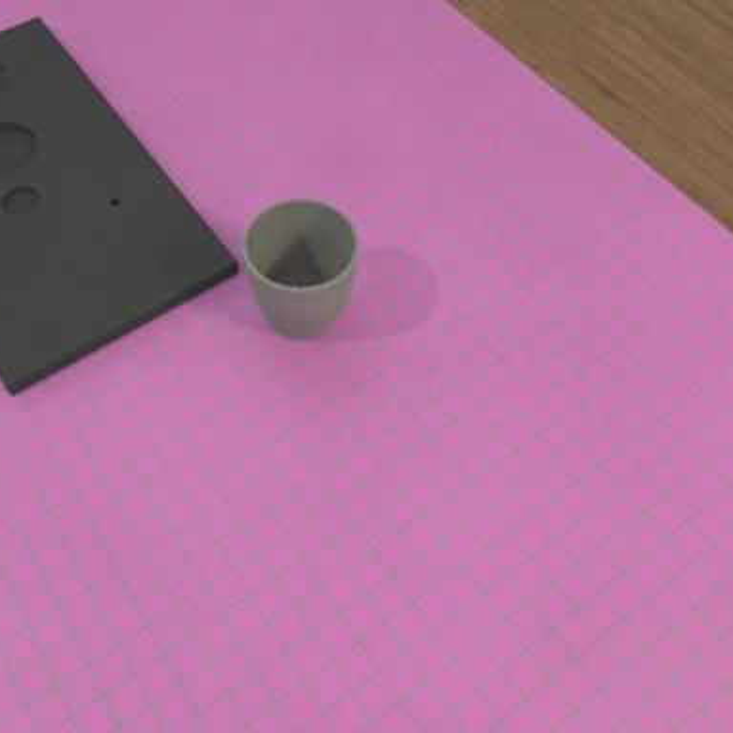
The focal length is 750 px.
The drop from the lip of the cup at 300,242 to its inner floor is 1.6 in.
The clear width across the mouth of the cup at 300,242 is 1.7 in.
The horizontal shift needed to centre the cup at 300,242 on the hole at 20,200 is 5.8 in.
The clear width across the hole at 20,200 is 0.7 in.
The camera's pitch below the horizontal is 60°.
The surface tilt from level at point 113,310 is 0°.
